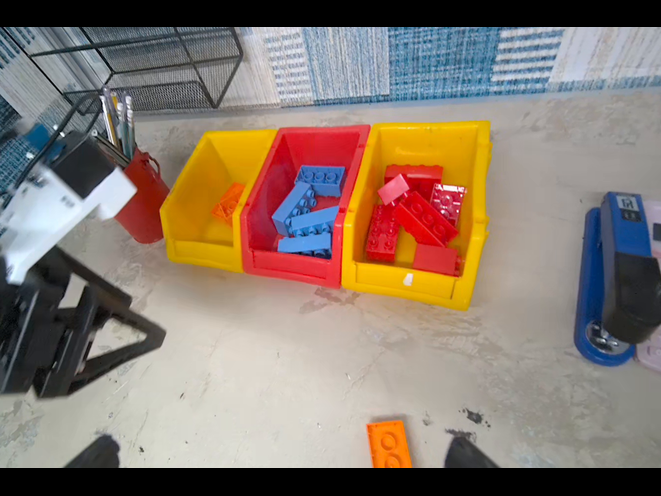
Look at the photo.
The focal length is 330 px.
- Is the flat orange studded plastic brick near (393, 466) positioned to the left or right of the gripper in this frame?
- right
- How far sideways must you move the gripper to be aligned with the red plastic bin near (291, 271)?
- right by 15 millimeters
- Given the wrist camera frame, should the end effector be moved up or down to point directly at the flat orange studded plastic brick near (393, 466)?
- down
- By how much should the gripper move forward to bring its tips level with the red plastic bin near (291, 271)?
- 276 millimeters
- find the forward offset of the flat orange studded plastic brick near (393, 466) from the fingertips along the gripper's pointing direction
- 119 millimeters
